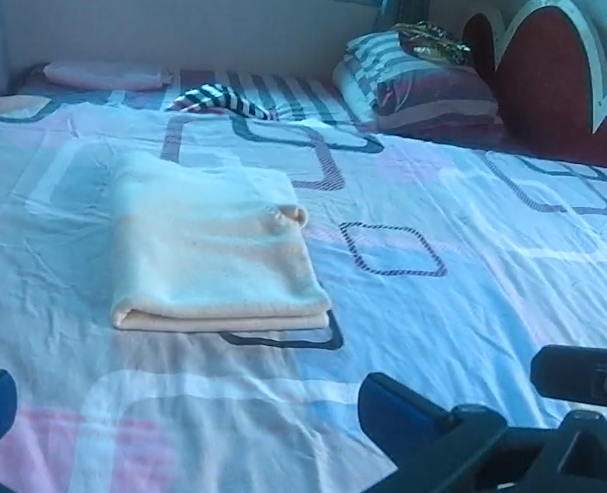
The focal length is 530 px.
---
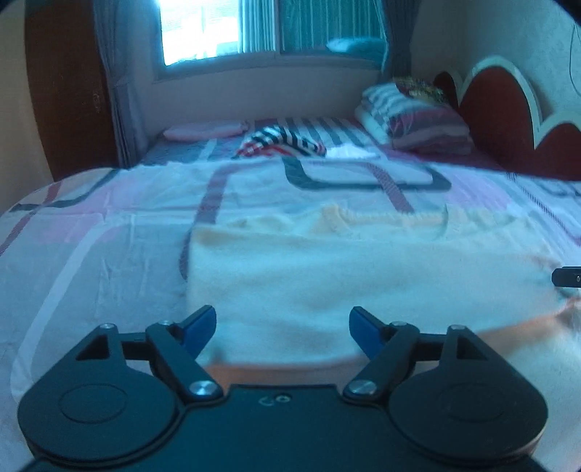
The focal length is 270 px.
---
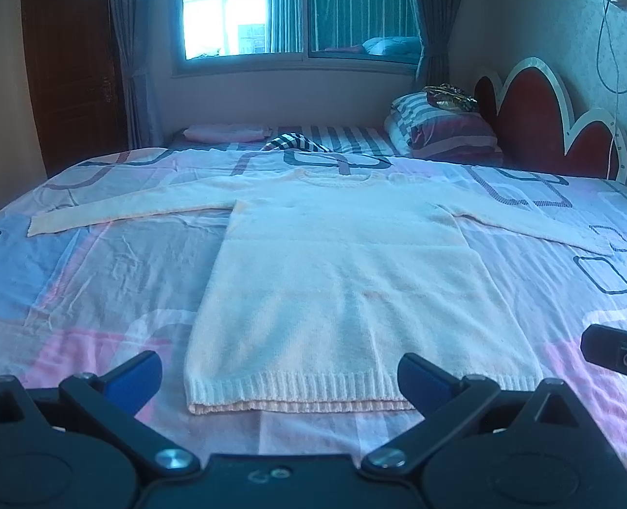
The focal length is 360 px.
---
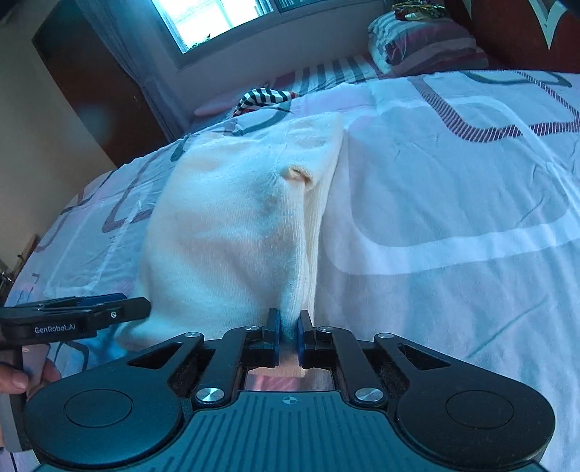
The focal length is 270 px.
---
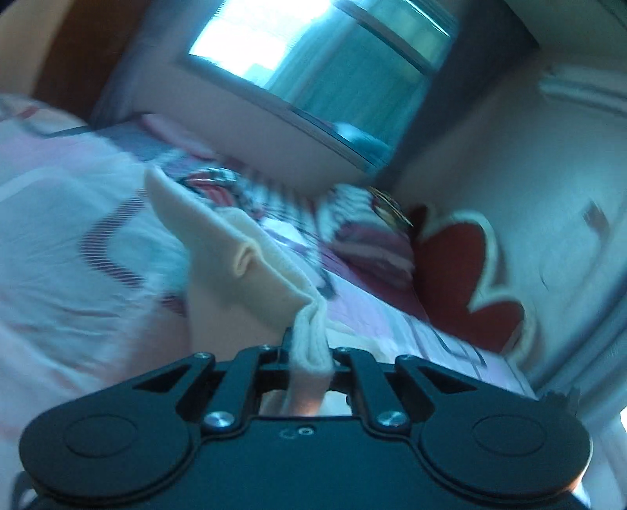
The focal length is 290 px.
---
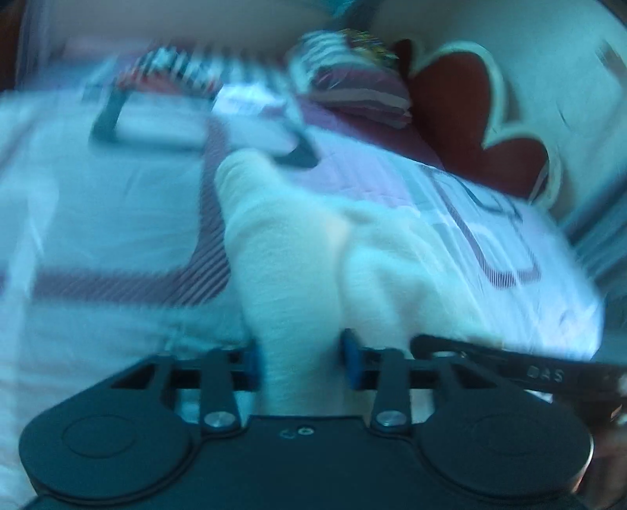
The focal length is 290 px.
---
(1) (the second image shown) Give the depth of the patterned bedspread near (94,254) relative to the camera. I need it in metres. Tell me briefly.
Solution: The camera is 0.23 meters from the patterned bedspread near (94,254).
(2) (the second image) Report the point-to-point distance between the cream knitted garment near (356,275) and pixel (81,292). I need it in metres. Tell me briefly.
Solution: Roughly 0.24 meters in a straight line.
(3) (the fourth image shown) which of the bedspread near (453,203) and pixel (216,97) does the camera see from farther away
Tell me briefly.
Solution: Pixel (216,97) sits farther back.
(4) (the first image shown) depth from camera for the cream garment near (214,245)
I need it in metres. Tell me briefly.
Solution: 0.47 meters.
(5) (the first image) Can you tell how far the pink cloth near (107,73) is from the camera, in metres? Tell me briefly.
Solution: The camera is 1.88 meters from the pink cloth near (107,73).
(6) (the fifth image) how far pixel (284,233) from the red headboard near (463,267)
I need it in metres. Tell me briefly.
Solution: They're about 0.95 meters apart.
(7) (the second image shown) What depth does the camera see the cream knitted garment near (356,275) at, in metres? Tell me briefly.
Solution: About 0.21 meters.
